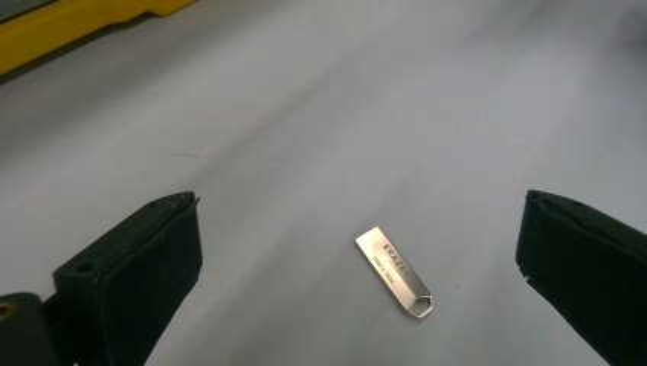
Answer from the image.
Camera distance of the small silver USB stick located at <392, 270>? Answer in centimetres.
That's 13.0 cm.
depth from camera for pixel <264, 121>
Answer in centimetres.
Looks like 16.8 cm.
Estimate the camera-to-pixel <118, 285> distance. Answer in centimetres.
About 6.0 cm from the camera.
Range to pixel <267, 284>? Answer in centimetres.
Roughly 12.7 cm from the viewpoint.
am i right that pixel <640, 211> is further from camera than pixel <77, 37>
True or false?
False.
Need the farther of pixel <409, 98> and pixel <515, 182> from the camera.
I'd go with pixel <409, 98>.
